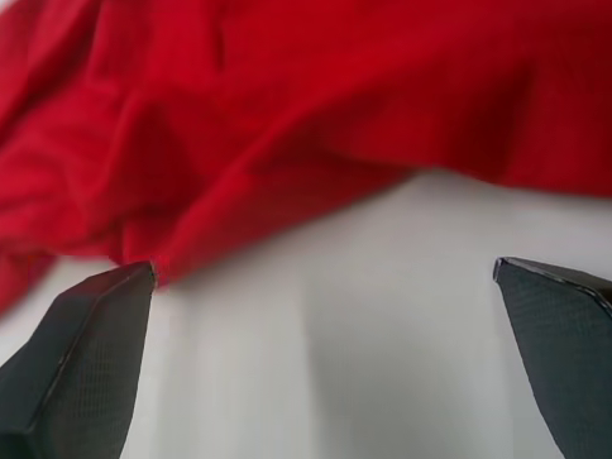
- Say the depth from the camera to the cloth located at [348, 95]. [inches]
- Approximately 4.1in
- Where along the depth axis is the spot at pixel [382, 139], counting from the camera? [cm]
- Approximately 10.4cm
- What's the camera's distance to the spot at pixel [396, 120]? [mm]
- Approximately 102mm
